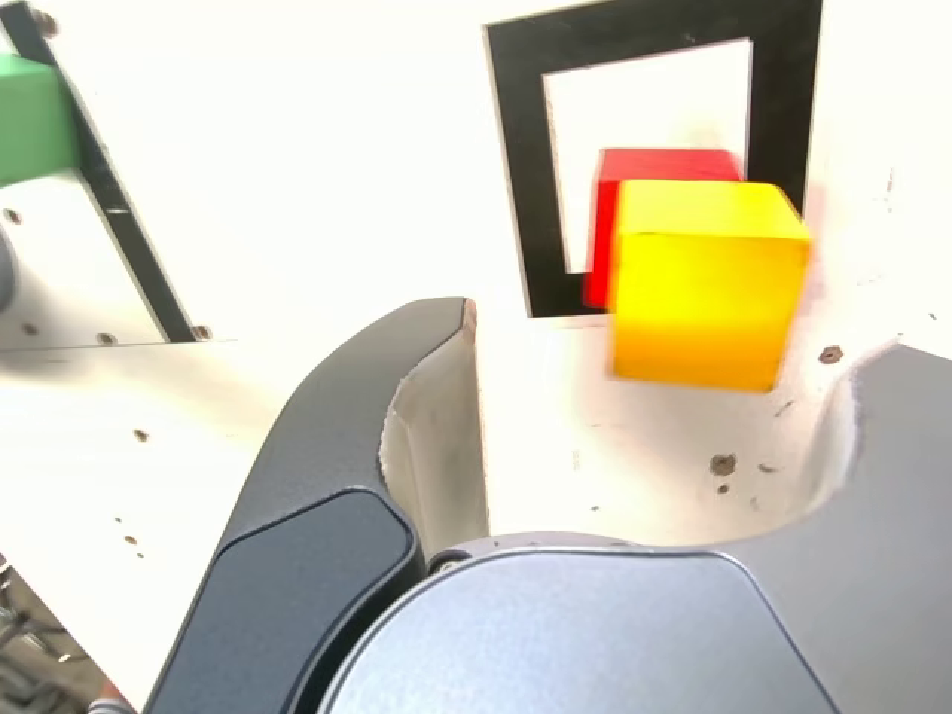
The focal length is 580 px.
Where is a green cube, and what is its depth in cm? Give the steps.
Position in the image: (30, 121)
Endpoints: (40, 64), (40, 176)
Apparent size = 176 - 64 = 112 px
Physical size: about 4.2 cm
Distance from the camera = focal length * physical size / apparent size = 580 * 4.2 / 112 = 21.8 cm
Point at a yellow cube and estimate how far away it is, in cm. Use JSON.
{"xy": [699, 284], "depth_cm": 12.6}
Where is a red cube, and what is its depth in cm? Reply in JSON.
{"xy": [655, 167], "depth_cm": 17.2}
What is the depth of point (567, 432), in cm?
26.4
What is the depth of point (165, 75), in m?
0.22
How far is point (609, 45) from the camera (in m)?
0.18
